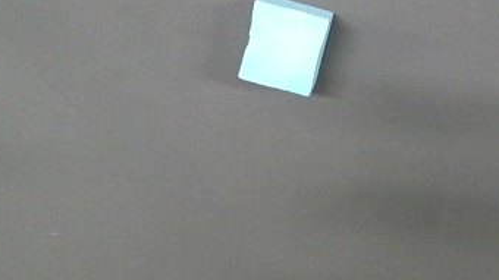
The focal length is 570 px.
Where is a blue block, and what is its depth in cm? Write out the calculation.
Location: (289, 30)
Edge pixels: (250, 36), (321, 54)
Span in pixels = √((321 - 250)² + (54 - 36)²) = 73 px
True span ≈ 5.5 cm
Distance from the camera = focal length × true span / span in pixels = 570 × 5.5 / 73 = 42.9 cm
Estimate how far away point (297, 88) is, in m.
0.432
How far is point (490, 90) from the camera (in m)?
0.493
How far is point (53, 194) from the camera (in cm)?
54.7
